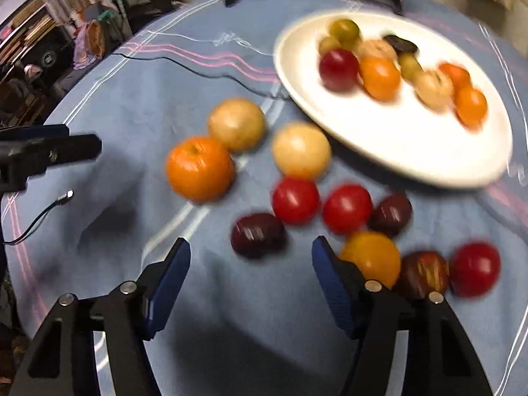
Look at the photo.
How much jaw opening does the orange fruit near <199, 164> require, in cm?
4.4

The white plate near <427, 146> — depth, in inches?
5.8

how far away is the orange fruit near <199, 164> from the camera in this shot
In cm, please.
14.1

